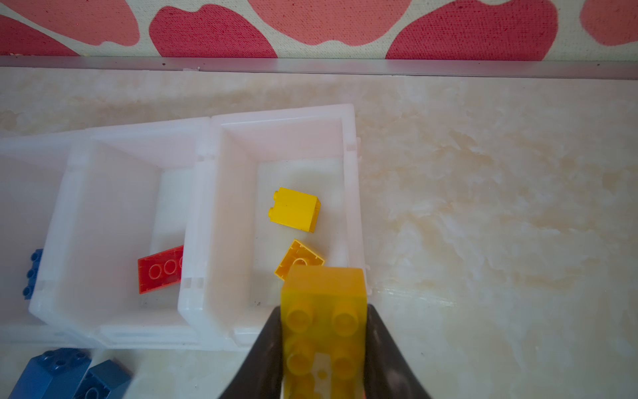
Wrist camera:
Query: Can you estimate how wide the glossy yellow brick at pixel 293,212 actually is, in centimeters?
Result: 4.2 centimeters
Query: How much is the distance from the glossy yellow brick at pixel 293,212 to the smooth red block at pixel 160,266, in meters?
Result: 0.140 meters
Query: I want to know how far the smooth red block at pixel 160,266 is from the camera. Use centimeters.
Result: 21.7 centimeters
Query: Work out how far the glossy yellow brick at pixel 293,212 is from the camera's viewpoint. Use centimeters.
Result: 20.8 centimeters
